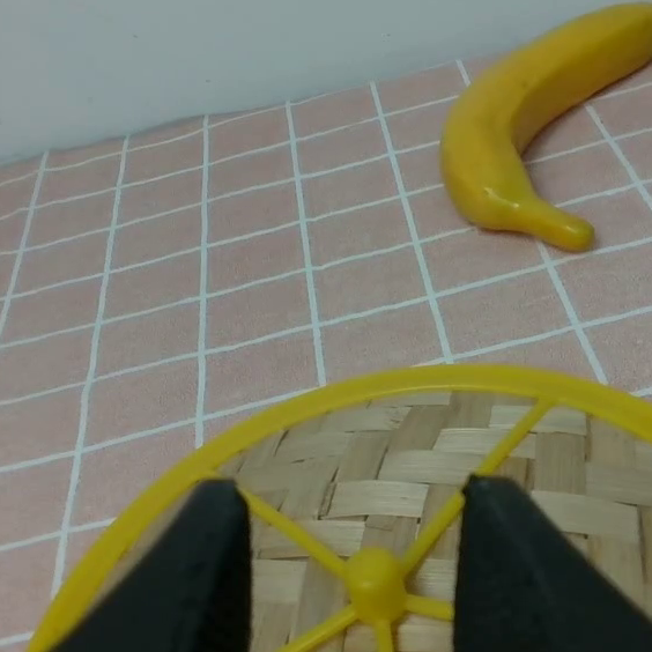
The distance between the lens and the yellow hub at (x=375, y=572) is 256 mm.
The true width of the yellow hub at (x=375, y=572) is 14 mm.
